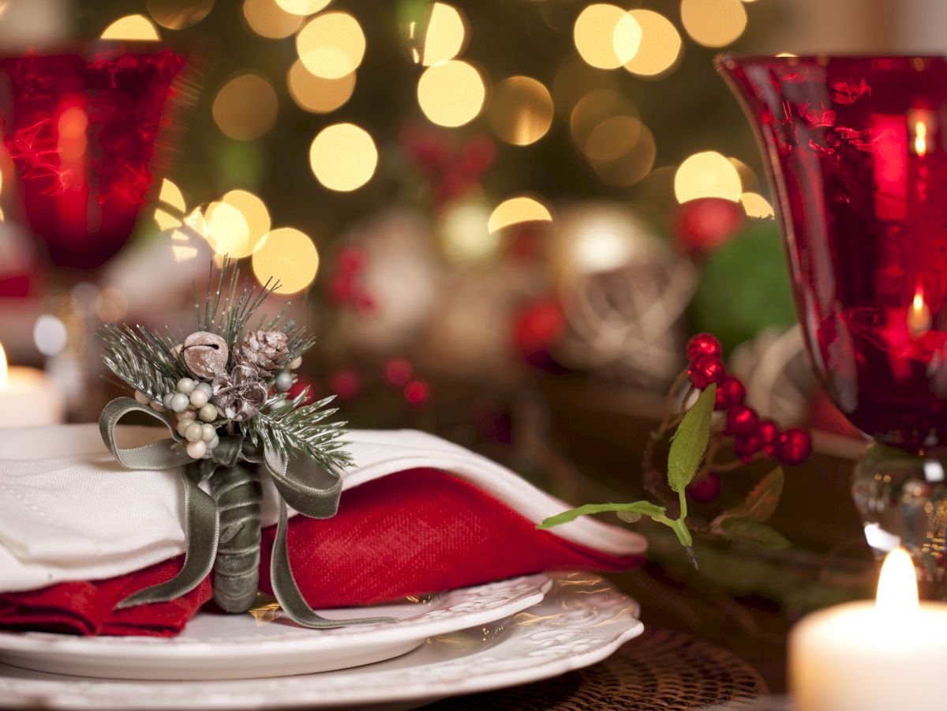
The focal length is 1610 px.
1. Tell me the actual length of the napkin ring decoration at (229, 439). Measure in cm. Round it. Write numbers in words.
Eleven centimetres
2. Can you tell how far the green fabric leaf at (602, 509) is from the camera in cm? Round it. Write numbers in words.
Fifty-one centimetres
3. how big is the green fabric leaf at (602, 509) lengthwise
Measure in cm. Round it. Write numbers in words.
Four centimetres
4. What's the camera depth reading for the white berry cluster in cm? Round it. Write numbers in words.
Fifty centimetres
